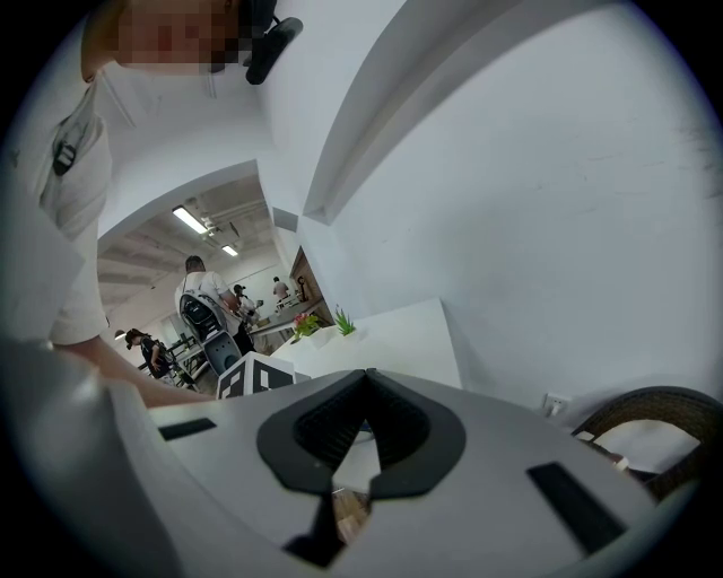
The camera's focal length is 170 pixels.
1. Estimate the camera's range to the spot at (243, 392).
113 millimeters.
2. Looking at this photo, would you say the spot at (355, 306) is nearer to the camera than the spot at (520, 334)?
No.
3. Please tell me the depth of the spot at (244, 245) as seen from the camera.
4656 millimeters.
4. Which sits closer to the camera, the spot at (345, 230) or the spot at (505, 225), in this frame?
The spot at (505, 225).
5. Please estimate how far the spot at (345, 230) lies from the spot at (243, 392).
1025 millimeters.
